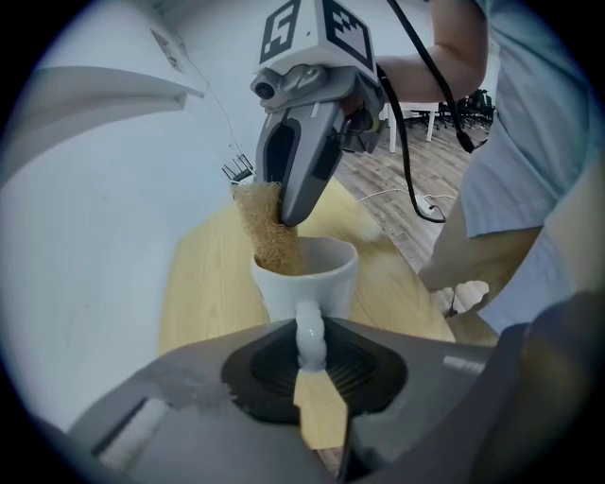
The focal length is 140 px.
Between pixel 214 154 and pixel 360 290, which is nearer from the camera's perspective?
pixel 360 290

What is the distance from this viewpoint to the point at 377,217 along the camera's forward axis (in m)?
1.019

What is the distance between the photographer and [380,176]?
125.7 centimetres

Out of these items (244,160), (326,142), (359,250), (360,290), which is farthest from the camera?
(244,160)

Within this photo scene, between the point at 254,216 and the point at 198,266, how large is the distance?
0.345 meters

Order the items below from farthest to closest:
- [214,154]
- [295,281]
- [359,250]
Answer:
[214,154], [359,250], [295,281]

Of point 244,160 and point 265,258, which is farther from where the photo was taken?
point 244,160

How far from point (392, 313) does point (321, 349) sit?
12.3cm

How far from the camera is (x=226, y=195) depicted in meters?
1.163

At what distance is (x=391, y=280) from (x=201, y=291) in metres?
0.376

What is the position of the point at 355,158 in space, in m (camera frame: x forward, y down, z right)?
(1.556, -1.076, 0.631)

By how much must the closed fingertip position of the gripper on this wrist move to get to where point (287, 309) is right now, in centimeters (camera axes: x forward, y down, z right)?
(0.2, 0.1, -2.2)

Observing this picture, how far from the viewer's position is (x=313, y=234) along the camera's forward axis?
25.9 cm

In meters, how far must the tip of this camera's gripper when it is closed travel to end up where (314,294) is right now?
0.014

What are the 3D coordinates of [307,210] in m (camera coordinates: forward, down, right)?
(0.117, -0.029, 0.002)

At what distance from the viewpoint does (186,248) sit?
16.30 inches

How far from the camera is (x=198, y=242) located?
40.1 cm

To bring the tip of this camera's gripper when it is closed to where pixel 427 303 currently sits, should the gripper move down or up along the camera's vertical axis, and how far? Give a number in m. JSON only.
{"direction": "down", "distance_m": 0.021}

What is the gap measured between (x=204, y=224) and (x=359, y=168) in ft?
5.153

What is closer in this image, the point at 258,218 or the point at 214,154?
the point at 258,218

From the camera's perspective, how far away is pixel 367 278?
0.609 ft

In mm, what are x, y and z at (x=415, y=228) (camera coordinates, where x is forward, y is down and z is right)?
(869, -118, 792)

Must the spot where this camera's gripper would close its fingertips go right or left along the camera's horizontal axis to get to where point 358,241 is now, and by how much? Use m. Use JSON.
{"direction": "right", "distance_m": 0.078}

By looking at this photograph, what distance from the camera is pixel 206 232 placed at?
0.418 metres

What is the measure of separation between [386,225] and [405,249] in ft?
0.744

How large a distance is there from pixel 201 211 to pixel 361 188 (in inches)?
51.35

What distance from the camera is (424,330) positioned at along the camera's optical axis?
4.89 inches
